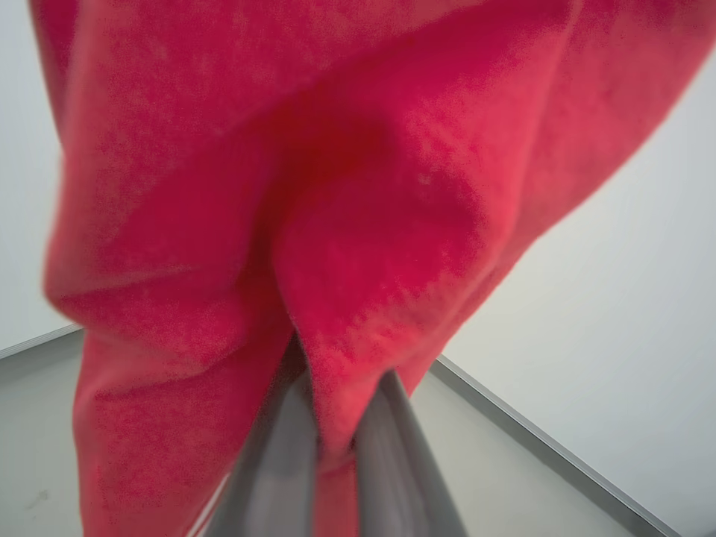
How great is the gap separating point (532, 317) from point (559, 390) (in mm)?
127

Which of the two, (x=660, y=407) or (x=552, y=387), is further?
(x=552, y=387)

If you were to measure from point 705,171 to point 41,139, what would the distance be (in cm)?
80.3

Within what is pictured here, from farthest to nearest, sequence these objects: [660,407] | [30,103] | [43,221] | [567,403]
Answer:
[567,403]
[660,407]
[43,221]
[30,103]

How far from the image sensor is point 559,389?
0.617m

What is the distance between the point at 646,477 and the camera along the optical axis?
0.573 metres

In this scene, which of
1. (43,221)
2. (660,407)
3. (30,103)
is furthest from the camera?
(660,407)

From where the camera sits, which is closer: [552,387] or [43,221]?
[43,221]

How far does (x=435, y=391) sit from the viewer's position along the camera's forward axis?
761mm

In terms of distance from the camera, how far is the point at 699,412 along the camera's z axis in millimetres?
506

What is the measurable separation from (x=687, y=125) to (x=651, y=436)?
16.69 inches

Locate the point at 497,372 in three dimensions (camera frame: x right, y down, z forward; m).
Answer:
(0.247, 0.186, 0.677)

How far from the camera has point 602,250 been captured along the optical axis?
0.523 meters

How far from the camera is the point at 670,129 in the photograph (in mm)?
443

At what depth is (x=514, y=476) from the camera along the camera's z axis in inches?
26.25

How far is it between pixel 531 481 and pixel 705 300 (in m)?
0.410

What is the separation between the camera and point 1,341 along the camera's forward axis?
1.682 feet

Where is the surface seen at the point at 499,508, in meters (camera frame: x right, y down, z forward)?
(0.230, 0.392, 0.613)

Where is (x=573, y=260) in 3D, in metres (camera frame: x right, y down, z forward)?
(0.306, -0.011, 0.548)

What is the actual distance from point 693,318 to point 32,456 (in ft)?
3.002

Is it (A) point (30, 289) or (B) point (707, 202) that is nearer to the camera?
(B) point (707, 202)

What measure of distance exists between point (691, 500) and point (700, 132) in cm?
50.9

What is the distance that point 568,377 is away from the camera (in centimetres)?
60.2
